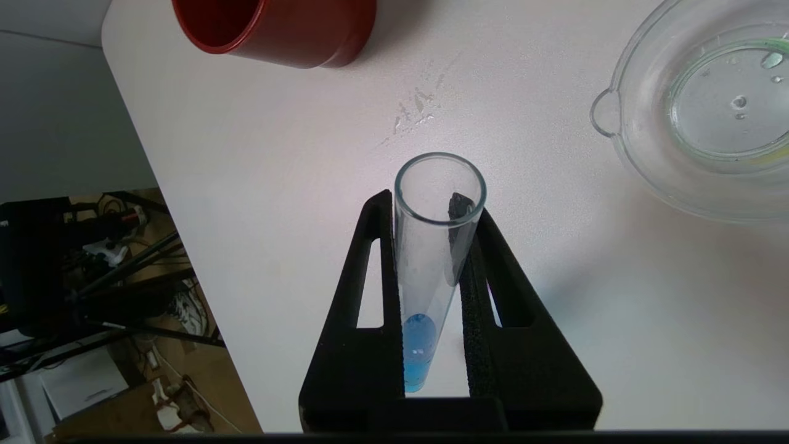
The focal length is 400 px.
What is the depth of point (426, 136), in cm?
24.6
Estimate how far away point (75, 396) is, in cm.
210.1
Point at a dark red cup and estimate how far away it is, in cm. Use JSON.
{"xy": [294, 32], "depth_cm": 20.5}
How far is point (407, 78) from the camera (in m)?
0.247
